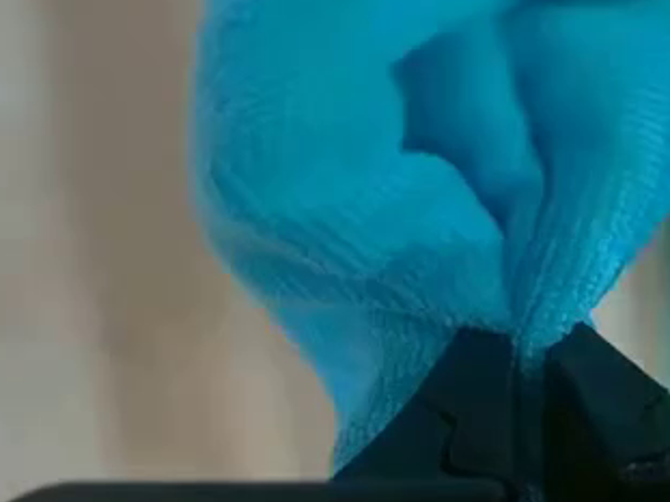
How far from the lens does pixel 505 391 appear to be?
0.075m

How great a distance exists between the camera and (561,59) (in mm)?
106

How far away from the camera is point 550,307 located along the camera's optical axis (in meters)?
0.091

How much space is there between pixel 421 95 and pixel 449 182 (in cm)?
1.6

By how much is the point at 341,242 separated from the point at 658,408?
0.049m

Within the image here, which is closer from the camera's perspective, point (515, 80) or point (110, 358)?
point (515, 80)

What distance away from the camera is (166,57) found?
0.192m

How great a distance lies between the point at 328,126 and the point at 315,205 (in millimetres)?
13

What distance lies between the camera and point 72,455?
0.198 meters

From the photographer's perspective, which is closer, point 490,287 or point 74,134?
point 490,287

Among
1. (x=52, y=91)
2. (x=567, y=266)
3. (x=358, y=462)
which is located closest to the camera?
(x=358, y=462)

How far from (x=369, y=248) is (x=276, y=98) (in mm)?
27

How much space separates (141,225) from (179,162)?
2.0 centimetres

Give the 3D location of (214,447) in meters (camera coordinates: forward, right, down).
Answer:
(0.208, -0.033, 0.055)

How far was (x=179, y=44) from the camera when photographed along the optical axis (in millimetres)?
193

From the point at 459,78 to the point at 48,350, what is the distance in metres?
0.136

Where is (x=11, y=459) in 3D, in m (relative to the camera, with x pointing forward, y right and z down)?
(0.194, -0.081, 0.053)

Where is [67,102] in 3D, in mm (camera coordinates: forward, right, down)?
(187, -67, -38)

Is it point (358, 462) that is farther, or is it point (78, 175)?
point (78, 175)

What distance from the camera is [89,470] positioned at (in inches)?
7.87

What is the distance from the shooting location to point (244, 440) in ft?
0.690

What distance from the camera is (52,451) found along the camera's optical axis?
197mm

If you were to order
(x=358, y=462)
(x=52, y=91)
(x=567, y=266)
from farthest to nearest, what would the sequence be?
(x=52, y=91) > (x=567, y=266) > (x=358, y=462)
